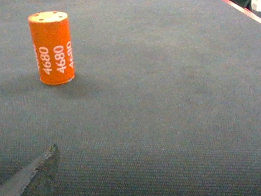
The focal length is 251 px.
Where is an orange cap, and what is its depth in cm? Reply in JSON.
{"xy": [53, 47], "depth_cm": 29.8}
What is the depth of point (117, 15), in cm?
67.1
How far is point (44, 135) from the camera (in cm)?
24.0
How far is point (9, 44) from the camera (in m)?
0.450
